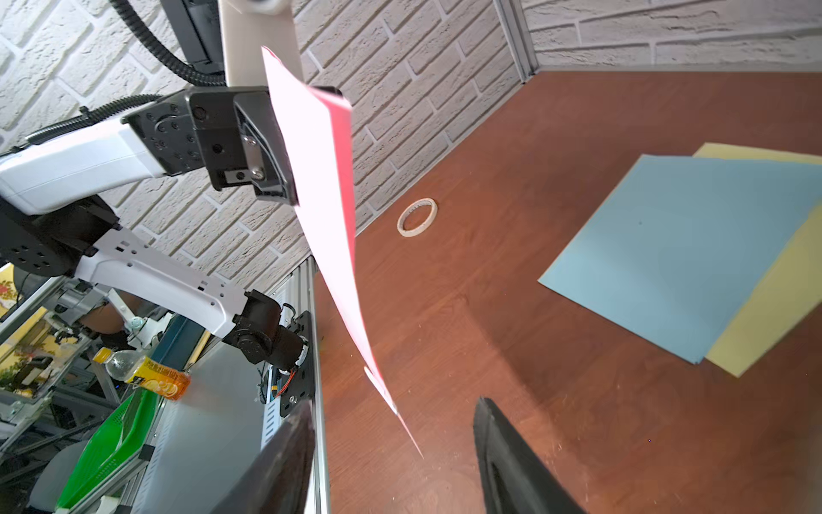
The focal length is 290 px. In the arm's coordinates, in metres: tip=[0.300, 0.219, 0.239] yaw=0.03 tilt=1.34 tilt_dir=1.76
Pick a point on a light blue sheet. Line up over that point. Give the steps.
Light blue sheet: at (666, 261)
Where the gripper would land: below the picture
Gap right in the picture ~ 0.164 m
Gap up in the picture ~ 0.168 m
Picture right, in the arm's axes = (cos(yaw), sin(yaw)) = (cos(0.03), sin(0.03)) = (1.000, 0.030)
Picture up, in the arm's axes = (-sin(yaw), cos(yaw)) = (-0.030, 1.000)
Move = gap right * picture right + gap up * picture up = 0.164 * (1.000, 0.030) + 0.168 * (-0.030, 1.000) = (0.159, 0.173) m
Target = tip + move = (0.300, 0.219) + (0.159, 0.173) = (0.459, 0.392) m
Distance to move = sqrt(0.159**2 + 0.173**2) = 0.235 m
Lined up already (within 0.02 m)? 0.235 >= 0.02, so no
